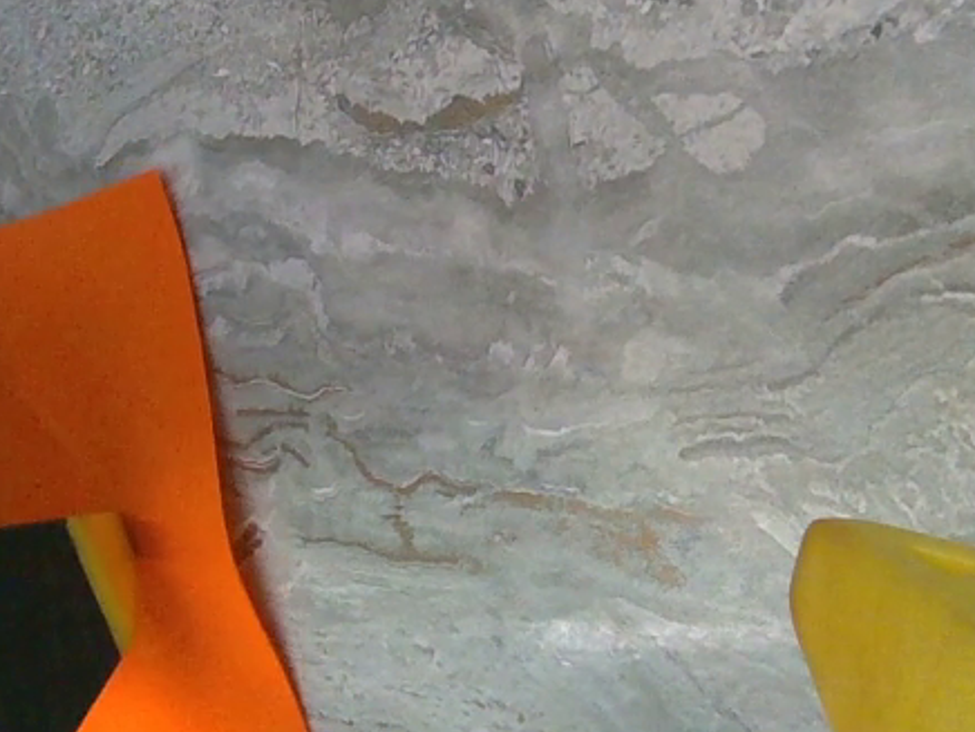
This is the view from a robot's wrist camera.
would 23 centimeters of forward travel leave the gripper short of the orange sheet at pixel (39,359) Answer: No
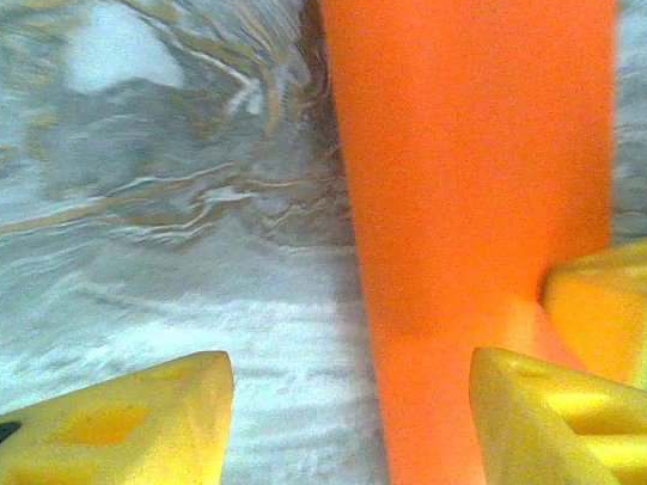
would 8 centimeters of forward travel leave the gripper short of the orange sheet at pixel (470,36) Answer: No
